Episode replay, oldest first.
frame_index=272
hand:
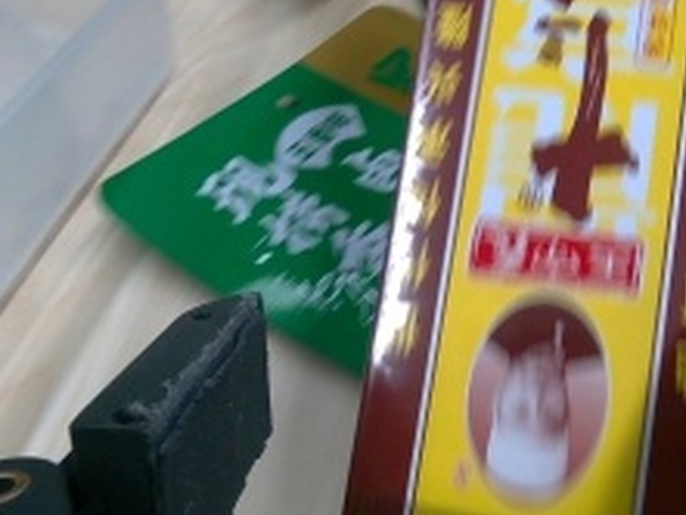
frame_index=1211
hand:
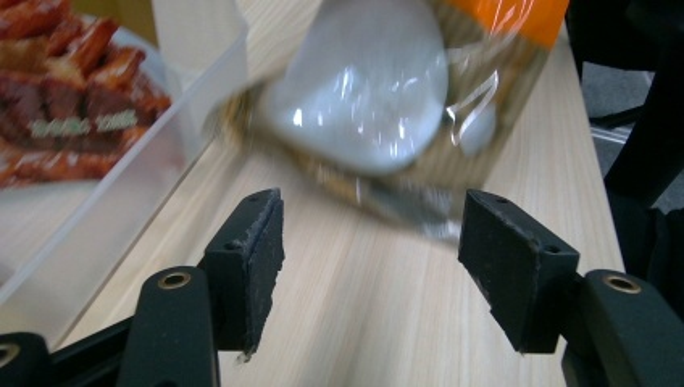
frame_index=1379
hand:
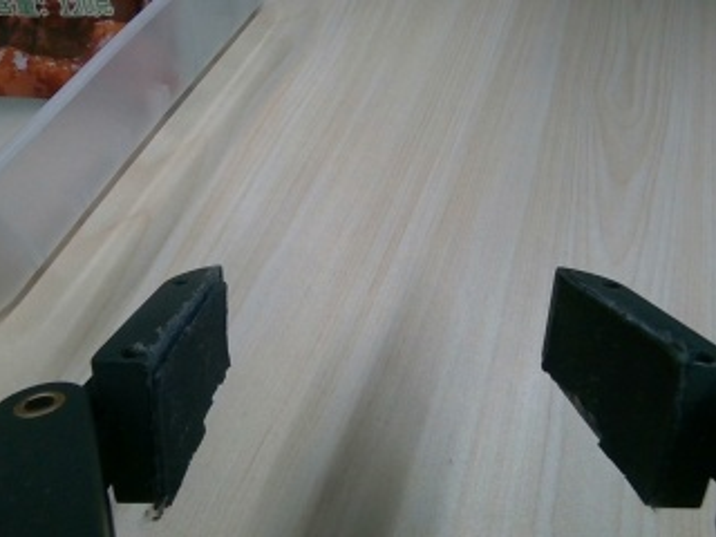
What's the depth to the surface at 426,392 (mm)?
153 millimetres

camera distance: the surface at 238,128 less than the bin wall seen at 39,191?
No

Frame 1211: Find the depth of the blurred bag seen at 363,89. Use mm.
187 millimetres

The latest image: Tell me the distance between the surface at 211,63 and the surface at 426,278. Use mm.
139 millimetres

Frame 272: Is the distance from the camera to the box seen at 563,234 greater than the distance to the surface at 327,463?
No

